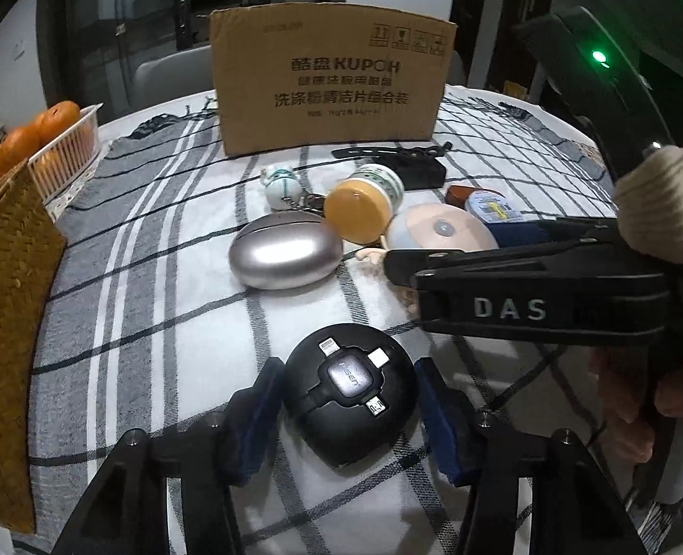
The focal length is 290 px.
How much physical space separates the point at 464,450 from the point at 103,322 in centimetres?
19.5

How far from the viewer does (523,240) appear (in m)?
0.153

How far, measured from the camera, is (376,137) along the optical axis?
0.937ft

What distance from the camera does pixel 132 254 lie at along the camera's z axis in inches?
6.75

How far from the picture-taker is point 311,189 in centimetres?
22.3

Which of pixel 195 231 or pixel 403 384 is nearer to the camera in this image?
pixel 403 384

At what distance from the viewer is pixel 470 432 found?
6.9cm

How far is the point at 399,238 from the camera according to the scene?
0.508 feet

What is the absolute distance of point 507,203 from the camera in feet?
0.659

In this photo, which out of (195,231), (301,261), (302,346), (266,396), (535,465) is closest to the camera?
(535,465)

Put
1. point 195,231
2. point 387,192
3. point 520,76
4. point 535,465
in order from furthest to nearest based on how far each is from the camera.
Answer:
point 520,76 → point 195,231 → point 387,192 → point 535,465

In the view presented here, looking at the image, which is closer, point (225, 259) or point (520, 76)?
point (225, 259)

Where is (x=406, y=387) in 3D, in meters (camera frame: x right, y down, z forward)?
(0.024, 0.042, 0.104)

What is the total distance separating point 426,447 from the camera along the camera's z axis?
0.106 metres

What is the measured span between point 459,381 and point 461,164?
0.235 meters

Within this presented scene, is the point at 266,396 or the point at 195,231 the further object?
the point at 195,231

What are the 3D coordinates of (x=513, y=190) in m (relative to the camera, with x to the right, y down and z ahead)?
(0.175, -0.092, 0.254)

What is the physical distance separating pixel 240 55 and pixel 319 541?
0.311m

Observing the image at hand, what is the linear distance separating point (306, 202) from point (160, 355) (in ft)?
0.450

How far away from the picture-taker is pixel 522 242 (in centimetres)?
15.5

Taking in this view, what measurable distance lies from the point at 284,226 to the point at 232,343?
66 mm

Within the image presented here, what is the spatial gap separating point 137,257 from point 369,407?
0.595 feet

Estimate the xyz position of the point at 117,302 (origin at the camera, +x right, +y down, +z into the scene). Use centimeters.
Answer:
(-14.2, 1.4, 14.5)
